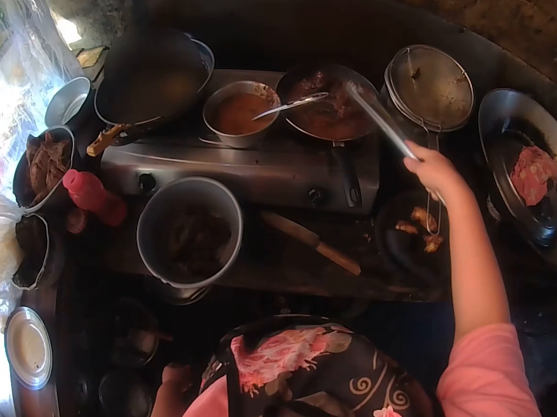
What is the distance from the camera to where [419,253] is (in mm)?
643

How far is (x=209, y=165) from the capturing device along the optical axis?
0.691 m

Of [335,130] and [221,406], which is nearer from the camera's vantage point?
[221,406]

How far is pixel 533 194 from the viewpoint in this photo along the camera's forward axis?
22.14 inches

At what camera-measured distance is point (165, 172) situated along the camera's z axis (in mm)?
673

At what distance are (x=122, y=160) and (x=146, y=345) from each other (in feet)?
2.785

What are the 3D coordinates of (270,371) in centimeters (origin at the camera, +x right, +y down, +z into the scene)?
(-1.1, 16.6, 27.1)

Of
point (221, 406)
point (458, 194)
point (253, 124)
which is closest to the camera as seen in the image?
point (221, 406)

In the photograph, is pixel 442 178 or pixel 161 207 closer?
pixel 442 178

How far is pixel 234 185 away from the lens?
700 millimetres

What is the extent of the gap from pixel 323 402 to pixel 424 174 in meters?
0.351

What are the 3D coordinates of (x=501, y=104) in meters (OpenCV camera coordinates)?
(0.625, -0.329, 0.630)

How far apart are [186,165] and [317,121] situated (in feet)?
1.068

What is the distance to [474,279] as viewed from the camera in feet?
1.055

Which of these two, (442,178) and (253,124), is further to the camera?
(253,124)

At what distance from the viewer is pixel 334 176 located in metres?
0.668

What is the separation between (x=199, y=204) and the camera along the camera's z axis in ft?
2.344

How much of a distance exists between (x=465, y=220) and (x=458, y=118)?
0.436m

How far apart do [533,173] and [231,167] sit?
78.8cm

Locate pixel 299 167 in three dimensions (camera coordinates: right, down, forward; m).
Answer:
(0.047, -0.096, 0.678)

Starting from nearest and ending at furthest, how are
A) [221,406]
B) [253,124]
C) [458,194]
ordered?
[221,406], [458,194], [253,124]

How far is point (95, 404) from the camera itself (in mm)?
947

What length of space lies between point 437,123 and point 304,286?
0.516 metres
